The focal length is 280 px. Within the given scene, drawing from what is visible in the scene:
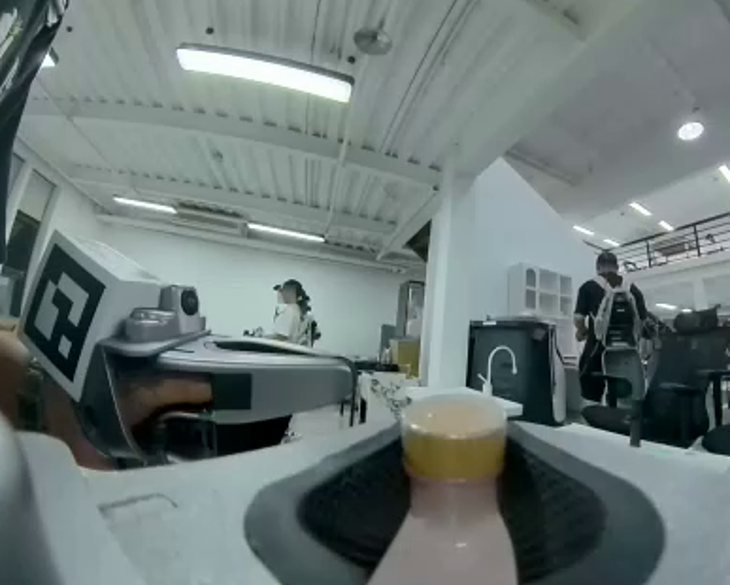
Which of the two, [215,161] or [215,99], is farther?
[215,161]

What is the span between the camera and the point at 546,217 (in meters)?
3.510

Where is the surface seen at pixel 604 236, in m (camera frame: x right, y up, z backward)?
(7.139, 1.738, -6.555)

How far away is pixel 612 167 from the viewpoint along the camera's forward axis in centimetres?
494.0

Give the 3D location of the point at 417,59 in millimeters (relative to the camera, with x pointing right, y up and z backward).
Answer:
(255, 1529, -1546)

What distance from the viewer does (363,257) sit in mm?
5415

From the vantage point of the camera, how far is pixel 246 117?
8.085ft

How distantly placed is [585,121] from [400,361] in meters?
5.853

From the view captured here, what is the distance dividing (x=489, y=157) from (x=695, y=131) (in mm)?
4845

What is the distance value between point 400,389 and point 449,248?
1.224 m

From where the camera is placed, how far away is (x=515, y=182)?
138.01 inches

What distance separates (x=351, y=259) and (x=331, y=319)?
116.6cm

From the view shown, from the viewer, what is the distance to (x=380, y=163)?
267.6 cm

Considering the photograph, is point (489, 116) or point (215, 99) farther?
point (215, 99)

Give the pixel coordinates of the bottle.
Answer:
(440, 572)

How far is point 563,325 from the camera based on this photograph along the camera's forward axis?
3.090m

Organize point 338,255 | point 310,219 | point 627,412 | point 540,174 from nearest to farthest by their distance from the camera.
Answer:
point 627,412
point 310,219
point 338,255
point 540,174

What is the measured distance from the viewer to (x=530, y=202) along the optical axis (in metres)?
3.498
